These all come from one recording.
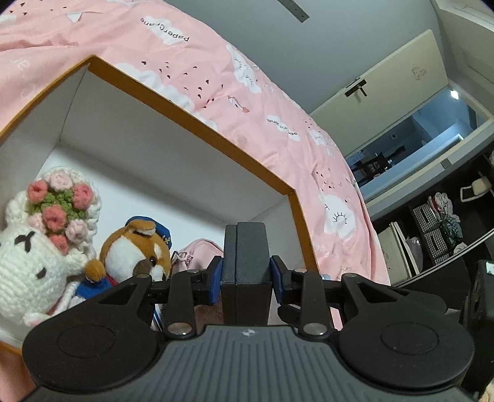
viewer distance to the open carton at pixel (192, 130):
8.6 in
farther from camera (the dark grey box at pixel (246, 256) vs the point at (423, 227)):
the point at (423, 227)
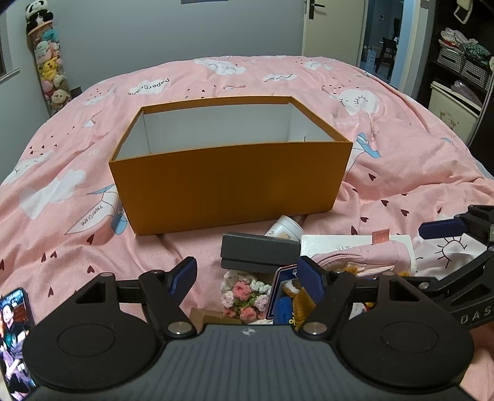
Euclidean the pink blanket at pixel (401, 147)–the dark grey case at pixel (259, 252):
13.9 in
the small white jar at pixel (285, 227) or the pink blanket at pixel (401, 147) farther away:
the pink blanket
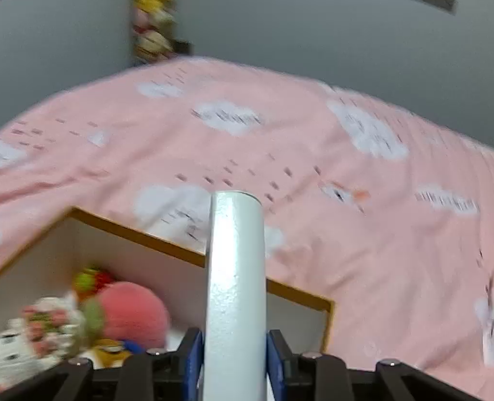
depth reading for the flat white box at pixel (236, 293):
5.0 in
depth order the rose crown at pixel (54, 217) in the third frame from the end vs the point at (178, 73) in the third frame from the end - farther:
the point at (178, 73) in the third frame from the end
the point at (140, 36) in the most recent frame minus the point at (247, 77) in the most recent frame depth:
39.9 in
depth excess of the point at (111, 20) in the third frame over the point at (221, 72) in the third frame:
27.5 in
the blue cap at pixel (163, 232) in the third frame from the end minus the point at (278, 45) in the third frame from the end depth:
-56.1 in
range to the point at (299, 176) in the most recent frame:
25.8 in
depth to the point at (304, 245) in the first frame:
10.5 in
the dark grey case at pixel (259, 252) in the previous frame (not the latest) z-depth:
8.3 in
